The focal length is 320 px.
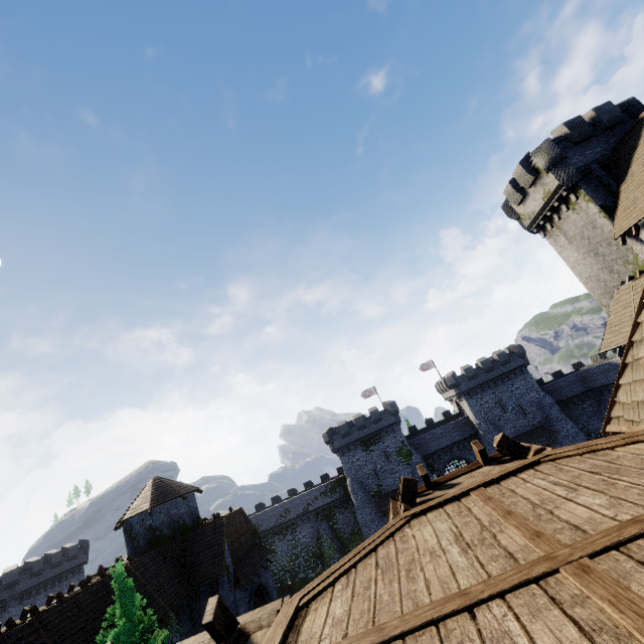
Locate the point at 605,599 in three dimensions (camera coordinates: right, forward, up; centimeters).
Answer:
(186, 212, -182)

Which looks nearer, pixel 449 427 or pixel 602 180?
pixel 602 180

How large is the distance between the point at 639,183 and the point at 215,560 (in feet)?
119

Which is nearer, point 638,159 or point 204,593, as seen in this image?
point 638,159

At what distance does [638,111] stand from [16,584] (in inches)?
3016

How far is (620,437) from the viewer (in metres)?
4.64

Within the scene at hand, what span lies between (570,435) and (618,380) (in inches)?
1844

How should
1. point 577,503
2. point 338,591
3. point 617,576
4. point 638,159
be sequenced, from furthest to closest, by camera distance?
point 638,159, point 338,591, point 577,503, point 617,576

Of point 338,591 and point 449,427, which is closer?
point 338,591

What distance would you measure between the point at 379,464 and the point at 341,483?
707 cm

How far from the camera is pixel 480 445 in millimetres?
6422

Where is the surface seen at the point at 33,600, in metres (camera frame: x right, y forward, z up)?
(-36.23, 40.47, -34.97)

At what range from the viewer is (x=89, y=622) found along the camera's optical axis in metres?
16.2

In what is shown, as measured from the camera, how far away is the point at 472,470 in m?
6.53

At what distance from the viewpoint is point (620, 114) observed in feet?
72.4

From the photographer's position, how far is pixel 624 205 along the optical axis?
20.2 metres

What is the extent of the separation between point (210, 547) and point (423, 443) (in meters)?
33.7

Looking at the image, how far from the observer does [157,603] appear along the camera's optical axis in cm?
1936

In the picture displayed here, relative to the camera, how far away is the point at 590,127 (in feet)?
72.8

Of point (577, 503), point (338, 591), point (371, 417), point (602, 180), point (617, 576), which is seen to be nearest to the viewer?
point (617, 576)

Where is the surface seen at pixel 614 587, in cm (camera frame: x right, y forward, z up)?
(198, 218, -179)

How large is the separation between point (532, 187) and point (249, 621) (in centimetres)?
3104

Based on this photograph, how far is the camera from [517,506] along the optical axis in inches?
162
